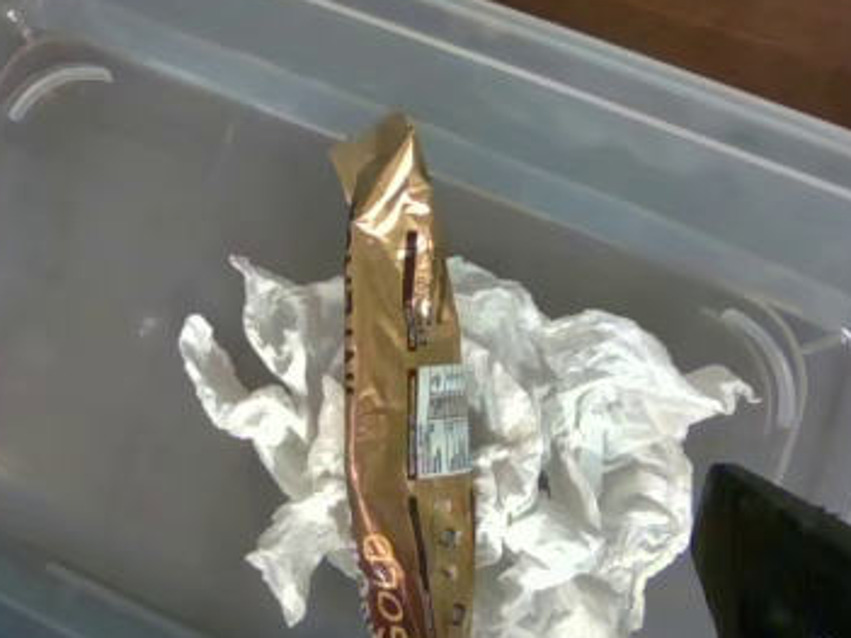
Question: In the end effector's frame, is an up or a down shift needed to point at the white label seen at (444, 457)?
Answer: It's down.

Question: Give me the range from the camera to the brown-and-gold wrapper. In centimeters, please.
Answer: Roughly 21.0 centimetres from the viewpoint.

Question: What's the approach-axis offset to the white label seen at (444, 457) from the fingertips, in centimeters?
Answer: That'd be 9.4 centimetres.

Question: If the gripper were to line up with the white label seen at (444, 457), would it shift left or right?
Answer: My answer: right.

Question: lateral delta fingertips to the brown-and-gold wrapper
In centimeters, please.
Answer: Looks like 2.4 centimetres right.

